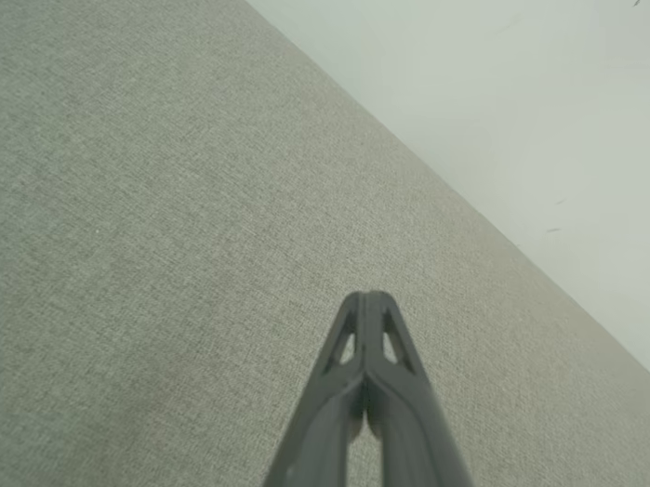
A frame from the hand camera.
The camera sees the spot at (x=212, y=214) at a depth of 221 mm.
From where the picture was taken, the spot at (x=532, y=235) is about 650 mm away.
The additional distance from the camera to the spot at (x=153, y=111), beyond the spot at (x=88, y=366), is 80 mm.
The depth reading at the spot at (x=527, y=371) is 308 mm.
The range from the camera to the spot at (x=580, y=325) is 449 mm.
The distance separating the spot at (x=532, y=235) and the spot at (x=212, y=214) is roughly 559 mm.
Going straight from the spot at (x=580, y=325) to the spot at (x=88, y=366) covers 453 mm.
